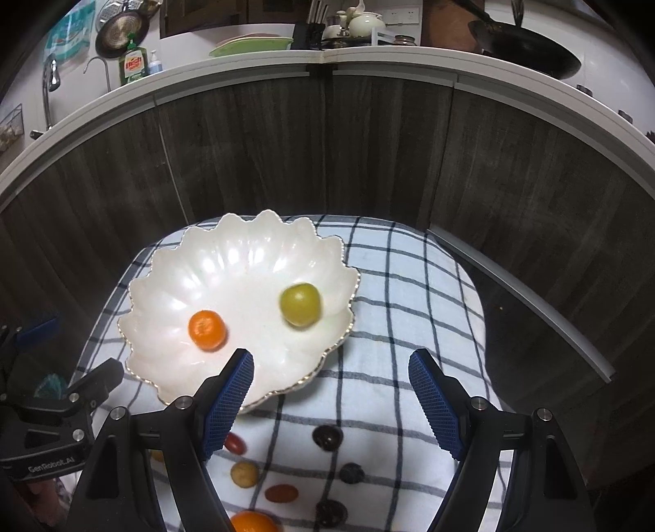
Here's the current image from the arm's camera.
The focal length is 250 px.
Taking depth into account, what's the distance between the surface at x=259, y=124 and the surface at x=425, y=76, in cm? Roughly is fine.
40 cm
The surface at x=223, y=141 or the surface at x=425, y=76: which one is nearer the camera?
The surface at x=425, y=76
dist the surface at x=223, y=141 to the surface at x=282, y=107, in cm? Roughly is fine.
17 cm
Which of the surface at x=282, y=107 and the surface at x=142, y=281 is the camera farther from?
The surface at x=282, y=107
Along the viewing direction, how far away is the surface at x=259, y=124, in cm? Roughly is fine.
52 cm
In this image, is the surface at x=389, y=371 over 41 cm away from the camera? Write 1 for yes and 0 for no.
0
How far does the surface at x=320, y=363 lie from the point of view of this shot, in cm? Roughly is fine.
20 cm
